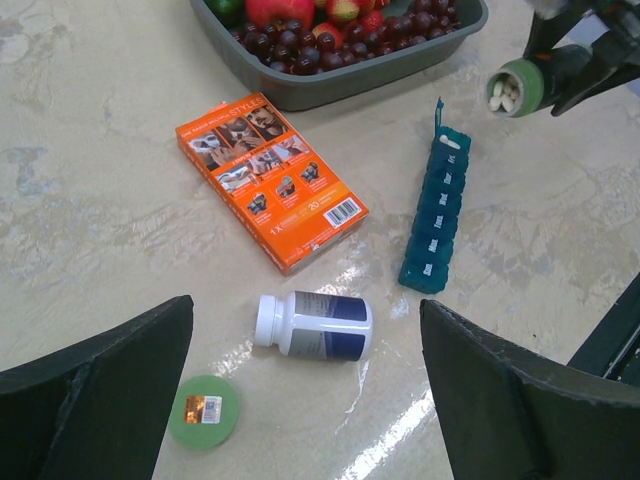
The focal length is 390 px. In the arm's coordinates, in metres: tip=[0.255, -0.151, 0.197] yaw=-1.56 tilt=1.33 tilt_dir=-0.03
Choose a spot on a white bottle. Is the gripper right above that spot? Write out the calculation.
White bottle: at (315, 325)
Where the gripper would land: (274, 381)
Error right in the image ≈ 0.025 m
Error up in the image ≈ 0.033 m
Image right, in the arm's axes = (cos(yaw), sin(yaw)) = (cos(-1.56), sin(-1.56)) = (0.011, -1.000)
Image up, in the arm's axes = (-sin(yaw), cos(yaw)) = (1.000, 0.011)
Move = error right × image right + error up × image up = 0.025 × (0.011, -1.000) + 0.033 × (1.000, 0.011) = (0.033, -0.025) m
Goal = tip + move = (0.255, -0.151) + (0.033, -0.025) = (0.288, -0.176) m
Distance to move = √(0.033² + (-0.025)²) = 0.041 m
Lined up (within 0.02 m)? 0.041 ≥ 0.02, so no
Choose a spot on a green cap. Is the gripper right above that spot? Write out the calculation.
Green cap: at (204, 410)
Where the gripper would land: (274, 381)
Error right in the image ≈ -0.049 m
Error up in the image ≈ -0.023 m
Image right, in the arm's axes = (cos(yaw), sin(yaw)) = (cos(-1.56), sin(-1.56)) = (0.011, -1.000)
Image up, in the arm's axes = (-sin(yaw), cos(yaw)) = (1.000, 0.011)
Move = error right × image right + error up × image up = -0.049 × (0.011, -1.000) + (-0.023) × (1.000, 0.011) = (-0.024, 0.049) m
Goal = tip + move = (0.255, -0.151) + (-0.024, 0.049) = (0.231, -0.102) m
Distance to move = √((-0.024)² + 0.049²) = 0.055 m
Lined up (within 0.02 m)? 0.055 ≥ 0.02, so no
